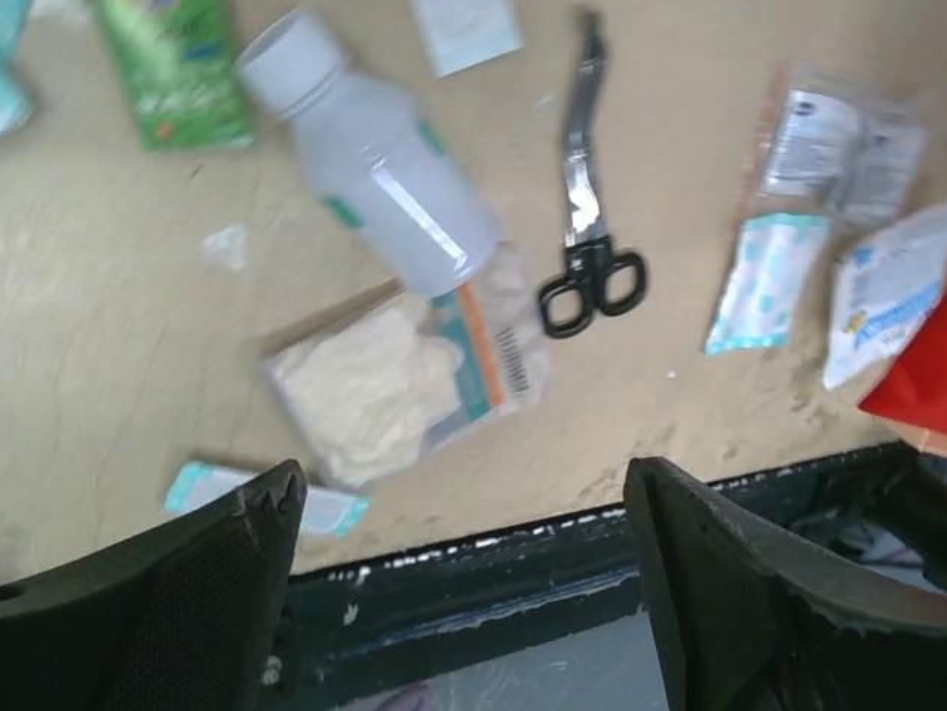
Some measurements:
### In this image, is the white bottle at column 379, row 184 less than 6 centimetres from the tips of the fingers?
no

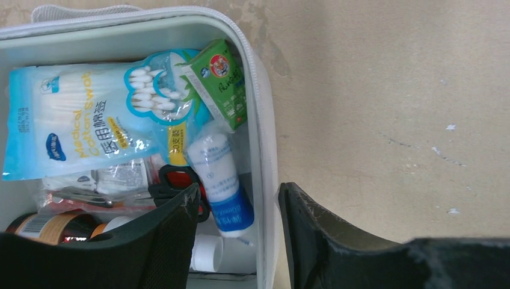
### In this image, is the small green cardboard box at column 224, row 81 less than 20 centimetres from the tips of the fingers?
yes

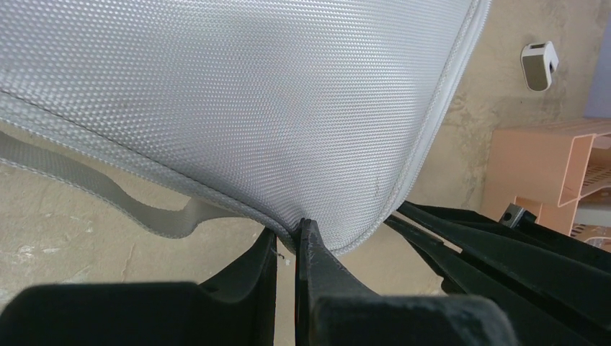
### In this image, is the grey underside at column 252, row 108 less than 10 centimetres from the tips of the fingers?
yes

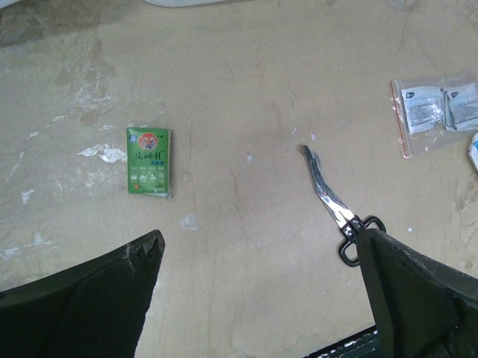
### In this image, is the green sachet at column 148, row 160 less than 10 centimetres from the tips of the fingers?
no

